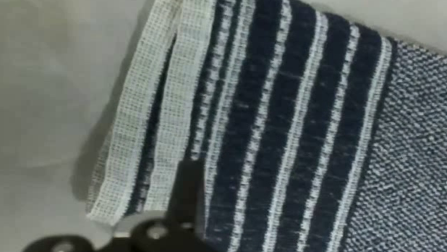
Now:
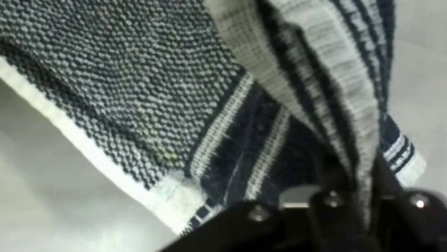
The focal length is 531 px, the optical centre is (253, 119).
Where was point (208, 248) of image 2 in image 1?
on the gripper
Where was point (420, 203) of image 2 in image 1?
on the gripper
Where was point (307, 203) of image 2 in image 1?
on the gripper
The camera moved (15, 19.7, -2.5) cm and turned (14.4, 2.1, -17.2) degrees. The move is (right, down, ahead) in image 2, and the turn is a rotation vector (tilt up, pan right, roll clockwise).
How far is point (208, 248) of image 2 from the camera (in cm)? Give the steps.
Same point in image 1: it moves with the camera, so can't triangulate
Depth by eye ~ 10.7 cm
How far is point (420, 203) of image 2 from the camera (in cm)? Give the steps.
Same point in image 1: it moves with the camera, so can't triangulate
Depth by eye ~ 12.6 cm
